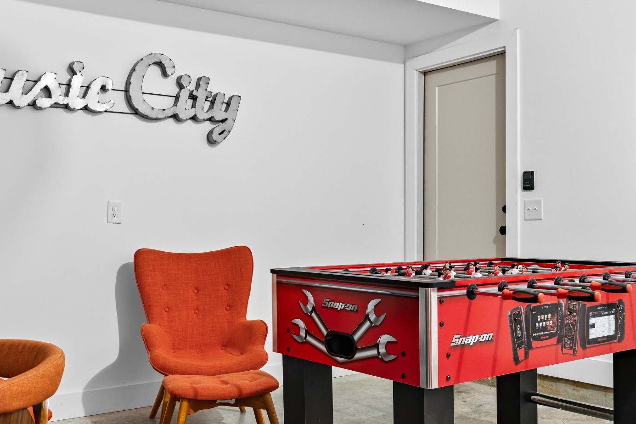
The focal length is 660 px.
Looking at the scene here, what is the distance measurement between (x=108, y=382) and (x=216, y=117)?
1.71 metres

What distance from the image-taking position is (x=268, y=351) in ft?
13.9

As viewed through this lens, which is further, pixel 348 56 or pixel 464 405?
pixel 348 56

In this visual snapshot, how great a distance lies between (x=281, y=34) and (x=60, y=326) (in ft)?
7.68

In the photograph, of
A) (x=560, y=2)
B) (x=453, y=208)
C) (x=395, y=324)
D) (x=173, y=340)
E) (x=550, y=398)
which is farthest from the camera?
(x=453, y=208)

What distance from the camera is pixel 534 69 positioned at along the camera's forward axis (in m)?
4.23

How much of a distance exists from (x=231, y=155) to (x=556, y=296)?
2.55m

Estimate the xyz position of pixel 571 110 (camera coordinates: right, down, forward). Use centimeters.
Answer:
(149, -59, 404)

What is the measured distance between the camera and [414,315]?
5.99ft

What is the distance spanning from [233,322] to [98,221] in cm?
96

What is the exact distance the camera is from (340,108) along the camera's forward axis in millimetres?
4704

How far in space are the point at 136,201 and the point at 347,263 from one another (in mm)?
1615

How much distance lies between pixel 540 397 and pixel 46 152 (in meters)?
2.73

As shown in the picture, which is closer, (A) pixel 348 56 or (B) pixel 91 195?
(B) pixel 91 195

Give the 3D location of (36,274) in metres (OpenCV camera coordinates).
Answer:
(-1.51, 0.33, 3.44)

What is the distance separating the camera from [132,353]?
3.73 metres

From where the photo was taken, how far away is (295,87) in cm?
447

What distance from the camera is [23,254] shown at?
341cm

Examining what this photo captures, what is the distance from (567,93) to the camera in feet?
13.3

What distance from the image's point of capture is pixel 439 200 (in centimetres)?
496

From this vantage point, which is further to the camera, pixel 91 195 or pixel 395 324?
pixel 91 195

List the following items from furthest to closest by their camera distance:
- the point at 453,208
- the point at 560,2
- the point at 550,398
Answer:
the point at 453,208
the point at 560,2
the point at 550,398

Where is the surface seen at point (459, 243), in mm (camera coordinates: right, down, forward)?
(1011, 231, 4822)
